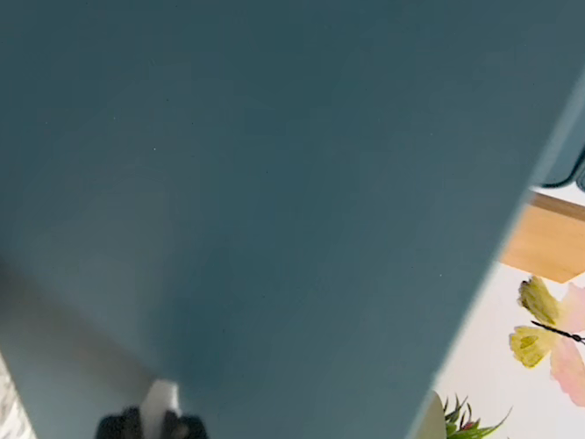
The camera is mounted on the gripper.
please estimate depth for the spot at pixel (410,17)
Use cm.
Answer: around 5.0 centimeters
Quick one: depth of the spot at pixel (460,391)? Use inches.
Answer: around 27.7 inches
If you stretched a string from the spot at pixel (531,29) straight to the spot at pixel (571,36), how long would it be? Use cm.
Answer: around 0.3 centimeters
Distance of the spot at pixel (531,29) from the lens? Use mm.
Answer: around 50 millimeters
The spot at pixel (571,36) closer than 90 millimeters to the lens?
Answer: yes
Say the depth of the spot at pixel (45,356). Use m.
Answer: around 0.100 meters
